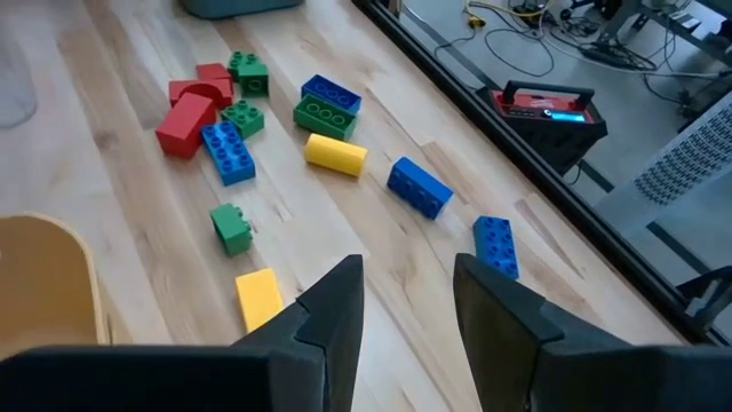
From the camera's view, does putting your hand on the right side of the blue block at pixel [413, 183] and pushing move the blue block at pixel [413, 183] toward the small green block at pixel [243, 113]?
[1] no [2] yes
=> [2] yes
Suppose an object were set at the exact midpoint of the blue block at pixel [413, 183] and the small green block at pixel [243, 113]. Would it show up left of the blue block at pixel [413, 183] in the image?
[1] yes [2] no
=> [1] yes
